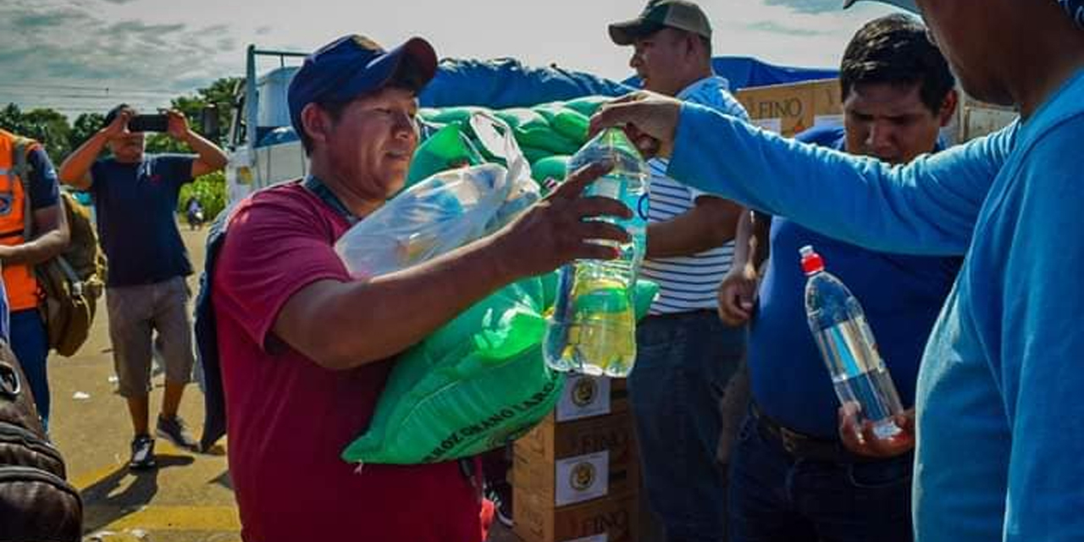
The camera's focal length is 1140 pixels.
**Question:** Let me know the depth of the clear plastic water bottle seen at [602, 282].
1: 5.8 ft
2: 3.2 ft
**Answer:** 1: 5.8 ft

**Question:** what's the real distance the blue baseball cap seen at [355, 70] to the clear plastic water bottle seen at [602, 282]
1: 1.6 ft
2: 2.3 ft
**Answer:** 1: 1.6 ft

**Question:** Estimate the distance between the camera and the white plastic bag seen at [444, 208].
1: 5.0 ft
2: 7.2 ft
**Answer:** 1: 5.0 ft

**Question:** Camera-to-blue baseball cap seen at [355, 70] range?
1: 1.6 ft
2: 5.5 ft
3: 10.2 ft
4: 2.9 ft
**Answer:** 2: 5.5 ft

